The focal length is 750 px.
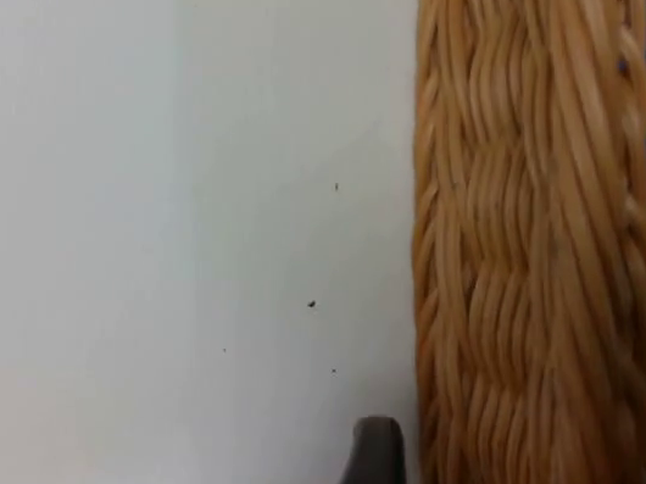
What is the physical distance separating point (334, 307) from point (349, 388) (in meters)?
0.019

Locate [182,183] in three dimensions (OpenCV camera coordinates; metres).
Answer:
(-0.027, -0.011, 0.144)

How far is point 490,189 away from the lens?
0.151 meters

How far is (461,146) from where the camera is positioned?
0.529 ft

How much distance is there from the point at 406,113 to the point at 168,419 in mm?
87

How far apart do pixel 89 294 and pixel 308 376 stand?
2.01 inches

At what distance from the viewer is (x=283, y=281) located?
0.515 feet

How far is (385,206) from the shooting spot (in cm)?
17.2

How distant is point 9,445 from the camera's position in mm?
127

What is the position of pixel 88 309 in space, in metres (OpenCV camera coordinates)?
(-0.042, 0.012, 0.134)

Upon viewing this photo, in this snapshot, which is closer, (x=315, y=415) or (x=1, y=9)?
(x=1, y=9)

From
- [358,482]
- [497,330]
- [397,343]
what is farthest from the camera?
[397,343]

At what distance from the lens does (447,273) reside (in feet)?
0.535

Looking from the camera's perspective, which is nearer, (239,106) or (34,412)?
(34,412)

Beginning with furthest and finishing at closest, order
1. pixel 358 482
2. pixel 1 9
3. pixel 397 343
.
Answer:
pixel 397 343 > pixel 1 9 > pixel 358 482

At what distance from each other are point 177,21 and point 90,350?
63 mm

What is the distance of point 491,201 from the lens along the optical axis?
0.493 feet

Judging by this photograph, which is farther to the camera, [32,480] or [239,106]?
[239,106]

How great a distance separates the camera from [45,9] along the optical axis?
12.9 cm

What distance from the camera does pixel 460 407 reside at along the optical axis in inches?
6.28

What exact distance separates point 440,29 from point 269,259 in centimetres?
6.3

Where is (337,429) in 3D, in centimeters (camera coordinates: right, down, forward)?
(0.3, 4.2, 16.6)
